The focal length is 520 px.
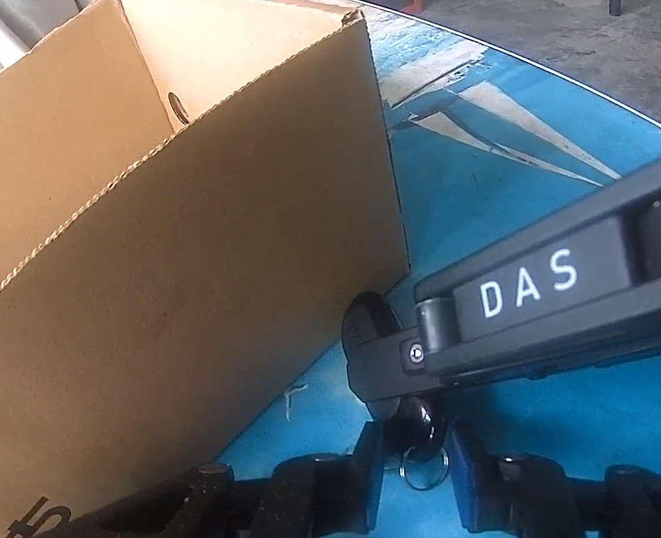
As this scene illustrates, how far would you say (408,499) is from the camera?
14.6 centimetres

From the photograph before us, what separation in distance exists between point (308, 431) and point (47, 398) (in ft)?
0.30

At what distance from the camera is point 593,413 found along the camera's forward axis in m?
0.15

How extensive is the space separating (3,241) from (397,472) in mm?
264

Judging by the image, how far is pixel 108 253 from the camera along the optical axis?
0.327ft

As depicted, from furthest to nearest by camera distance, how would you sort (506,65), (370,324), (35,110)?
(506,65), (35,110), (370,324)

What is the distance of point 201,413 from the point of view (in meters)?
0.15

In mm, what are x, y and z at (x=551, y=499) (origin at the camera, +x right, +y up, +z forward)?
(36, -39, 75)

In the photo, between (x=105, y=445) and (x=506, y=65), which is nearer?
(x=105, y=445)

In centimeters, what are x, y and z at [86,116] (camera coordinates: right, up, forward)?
(-14.4, 8.9, 26.8)

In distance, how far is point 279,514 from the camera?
0.252ft

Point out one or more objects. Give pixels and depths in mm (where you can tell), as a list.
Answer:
- round blue table (584, 423): 147 mm
- tall brown cardboard box (170, 271)

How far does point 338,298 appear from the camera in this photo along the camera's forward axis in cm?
17.3

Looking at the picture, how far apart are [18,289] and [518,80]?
28.4 centimetres

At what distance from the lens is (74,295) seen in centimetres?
9.7

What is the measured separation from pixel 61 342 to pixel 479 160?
0.664ft

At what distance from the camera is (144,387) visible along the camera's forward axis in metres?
0.12

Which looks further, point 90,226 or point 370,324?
point 370,324
